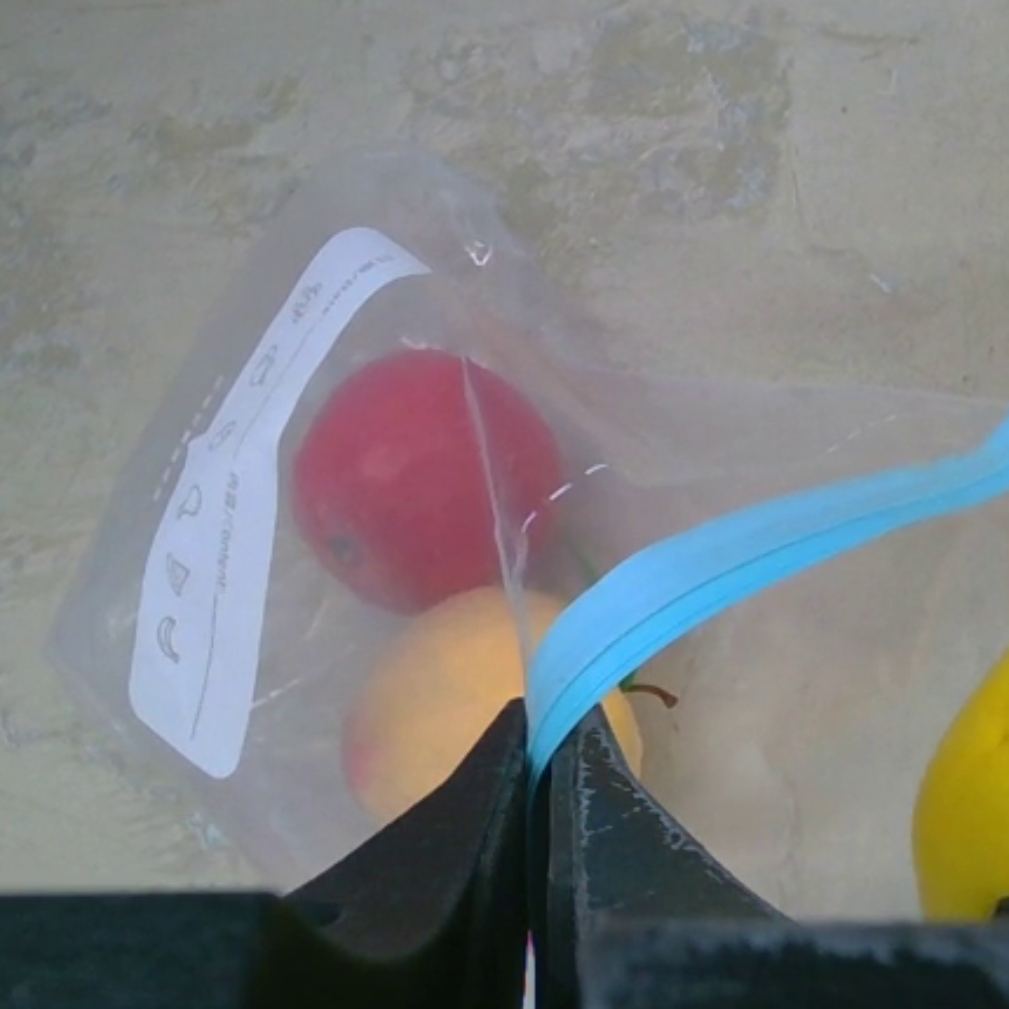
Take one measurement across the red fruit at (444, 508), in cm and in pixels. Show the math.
Physical size ≈ 7.4 cm
Edges: (349, 379), (498, 581)
Size in pixels = √((498 − 349)² + (581 − 379)²) = 251 px
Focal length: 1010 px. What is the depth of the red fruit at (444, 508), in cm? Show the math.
Depth = focal length × physical size / size in pixels = 1010 × 7.4 / 251 = 29.8 cm
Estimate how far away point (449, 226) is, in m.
0.364
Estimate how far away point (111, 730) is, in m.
0.356
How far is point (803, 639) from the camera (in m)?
0.317
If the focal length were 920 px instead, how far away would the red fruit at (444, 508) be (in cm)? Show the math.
Depth = focal length × physical size / size in pixels = 920 × 7.4 / 251 = 27.1 cm
